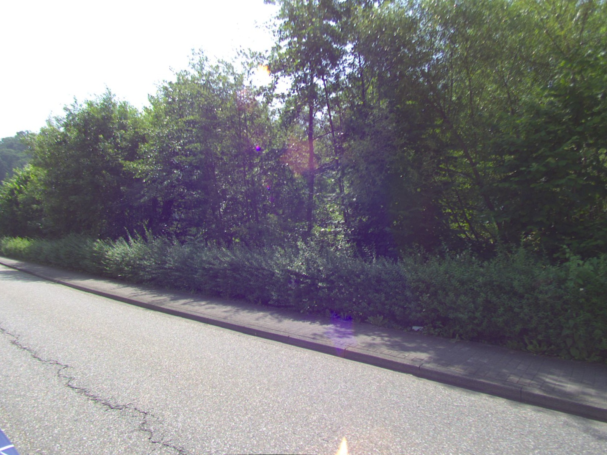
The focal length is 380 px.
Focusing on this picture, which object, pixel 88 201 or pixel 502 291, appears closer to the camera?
pixel 502 291

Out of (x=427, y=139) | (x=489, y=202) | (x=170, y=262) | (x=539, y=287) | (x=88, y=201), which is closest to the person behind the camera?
(x=539, y=287)

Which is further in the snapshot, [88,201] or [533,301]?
[88,201]

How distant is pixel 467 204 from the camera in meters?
10.6

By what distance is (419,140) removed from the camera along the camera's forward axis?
8.61m

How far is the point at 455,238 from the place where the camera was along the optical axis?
9.13 metres

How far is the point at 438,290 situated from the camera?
590 centimetres

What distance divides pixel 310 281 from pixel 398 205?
3.01m

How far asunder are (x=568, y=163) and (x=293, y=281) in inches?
190

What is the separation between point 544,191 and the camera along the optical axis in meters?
6.59

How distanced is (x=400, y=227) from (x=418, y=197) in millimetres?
866

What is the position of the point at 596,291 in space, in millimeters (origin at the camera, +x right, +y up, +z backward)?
(3440, -737, -4738)

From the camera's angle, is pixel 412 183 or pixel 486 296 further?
pixel 412 183

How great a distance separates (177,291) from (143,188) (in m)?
7.69

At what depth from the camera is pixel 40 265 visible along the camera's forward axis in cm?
2091

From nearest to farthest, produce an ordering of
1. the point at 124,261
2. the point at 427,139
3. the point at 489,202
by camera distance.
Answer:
the point at 427,139 < the point at 489,202 < the point at 124,261

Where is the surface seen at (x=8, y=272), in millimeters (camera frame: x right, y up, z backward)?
(-16361, -2399, -19847)

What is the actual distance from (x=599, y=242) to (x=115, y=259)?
1288 cm

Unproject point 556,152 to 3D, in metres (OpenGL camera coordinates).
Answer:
(4.28, 1.24, -6.77)

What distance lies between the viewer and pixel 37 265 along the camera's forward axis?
2102 centimetres

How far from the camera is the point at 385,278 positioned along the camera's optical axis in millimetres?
6499

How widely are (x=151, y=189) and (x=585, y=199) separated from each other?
46.1ft

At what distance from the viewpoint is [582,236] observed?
6.94 meters
